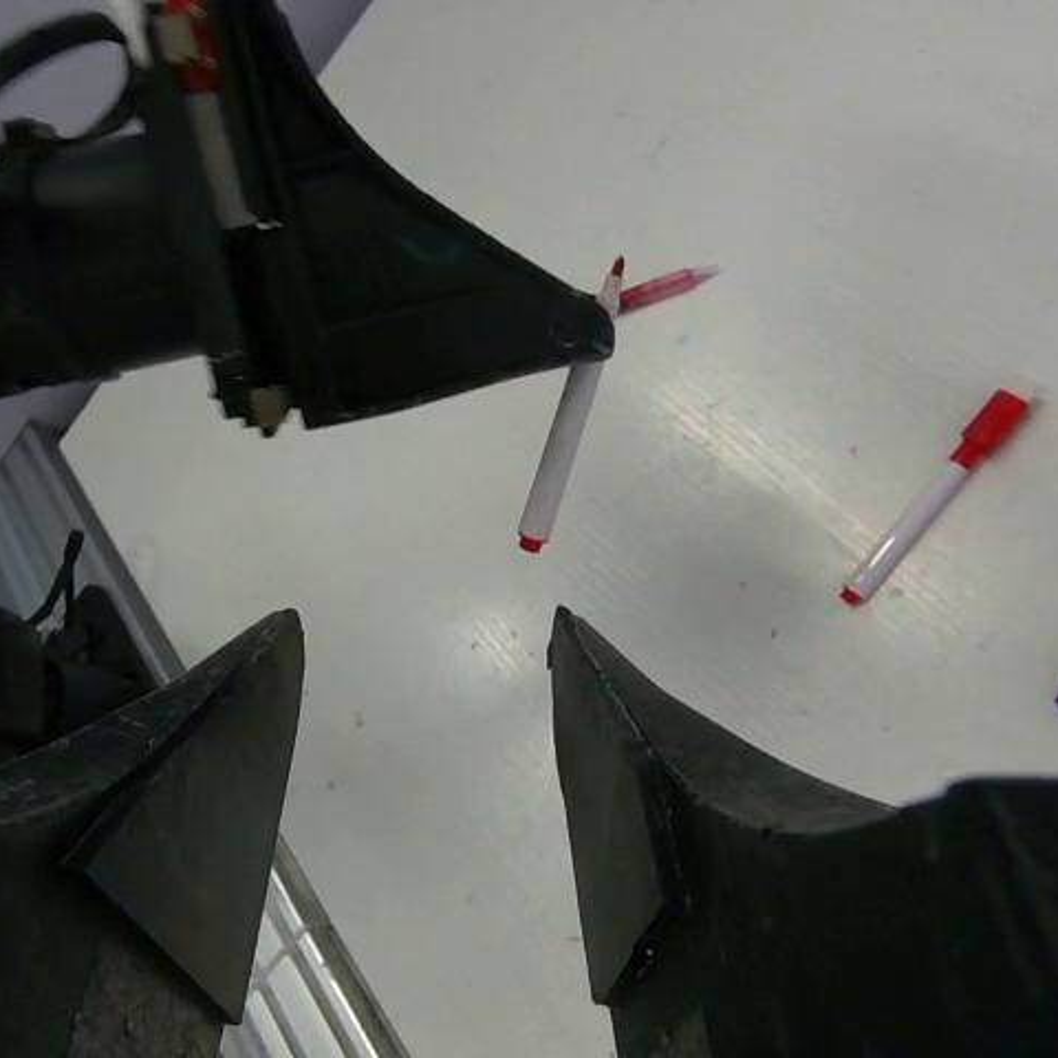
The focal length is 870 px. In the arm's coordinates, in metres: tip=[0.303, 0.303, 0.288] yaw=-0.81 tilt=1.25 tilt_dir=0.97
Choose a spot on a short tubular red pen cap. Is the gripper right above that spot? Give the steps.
Short tubular red pen cap: at (997, 419)
Spot straight below the gripper: (786, 738)
Error right in the picture ≈ 0.099 m
Error up in the picture ≈ 0.120 m
Picture right, in the arm's axes = (cos(yaw), sin(yaw)) = (cos(-0.81), sin(-0.81)) = (0.689, -0.724)
Picture up, in the arm's axes = (-sin(yaw), cos(yaw)) = (0.724, 0.689)
Move = error right × picture right + error up × picture up = 0.099 × (0.689, -0.724) + 0.120 × (0.724, 0.689) = (0.155, 0.011) m
Goal = tip + move = (0.303, 0.303) + (0.155, 0.011) = (0.458, 0.314) m
Distance to move = √(0.155² + 0.011²) = 0.155 m
Lined up (within 0.02 m)? 0.155 ≥ 0.02, so no
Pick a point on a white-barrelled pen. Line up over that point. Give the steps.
White-barrelled pen: at (580, 386)
Spot straight below the gripper: (786, 738)
Error right in the picture ≈ -0.003 m
Error up in the picture ≈ 0.083 m
Picture right, in the arm's axes = (cos(yaw), sin(yaw)) = (cos(-0.81), sin(-0.81)) = (0.689, -0.724)
Picture up, in the arm's axes = (-sin(yaw), cos(yaw)) = (0.724, 0.689)
Move = error right × picture right + error up × picture up = -0.003 × (0.689, -0.724) + 0.083 × (0.724, 0.689) = (0.058, 0.059) m
Goal = tip + move = (0.303, 0.303) + (0.058, 0.059) = (0.361, 0.362) m
Distance to move = √(0.058² + 0.059²) = 0.083 m
Already lined up (within 0.02 m)? 0.083 ≥ 0.02, so no
